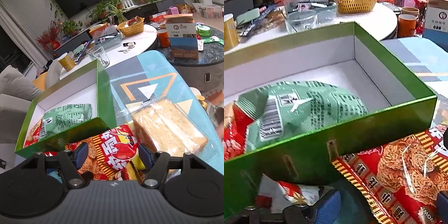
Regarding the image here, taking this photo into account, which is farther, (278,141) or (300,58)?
(300,58)

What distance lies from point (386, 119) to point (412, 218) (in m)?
0.078

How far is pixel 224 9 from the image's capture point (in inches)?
72.20

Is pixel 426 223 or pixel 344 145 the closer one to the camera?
pixel 426 223

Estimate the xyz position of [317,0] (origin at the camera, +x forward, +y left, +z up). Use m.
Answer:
(0.835, 0.092, 0.437)

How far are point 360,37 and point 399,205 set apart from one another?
0.243 m

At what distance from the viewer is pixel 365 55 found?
313 millimetres

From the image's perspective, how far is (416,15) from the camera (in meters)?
0.817

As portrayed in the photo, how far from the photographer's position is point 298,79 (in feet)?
1.118

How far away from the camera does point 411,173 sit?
155 mm

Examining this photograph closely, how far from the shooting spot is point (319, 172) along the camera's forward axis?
18.8 centimetres

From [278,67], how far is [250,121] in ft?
0.519

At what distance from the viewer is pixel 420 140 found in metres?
0.174

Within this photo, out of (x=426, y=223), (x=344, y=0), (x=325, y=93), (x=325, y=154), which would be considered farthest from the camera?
(x=344, y=0)

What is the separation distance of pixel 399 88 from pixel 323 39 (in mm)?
153

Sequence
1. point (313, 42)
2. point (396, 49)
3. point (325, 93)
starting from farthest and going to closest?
point (396, 49), point (313, 42), point (325, 93)

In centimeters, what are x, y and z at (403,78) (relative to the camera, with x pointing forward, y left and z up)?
(22.5, -6.8, 3.5)

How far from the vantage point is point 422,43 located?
40.4 centimetres

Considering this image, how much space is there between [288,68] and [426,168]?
0.841 ft

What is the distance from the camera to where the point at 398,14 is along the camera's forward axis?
36.47 inches

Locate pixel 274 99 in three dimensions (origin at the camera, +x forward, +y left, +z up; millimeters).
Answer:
(181, 50, 11)

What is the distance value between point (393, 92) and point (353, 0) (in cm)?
68.4

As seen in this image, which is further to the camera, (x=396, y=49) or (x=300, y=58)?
(x=396, y=49)
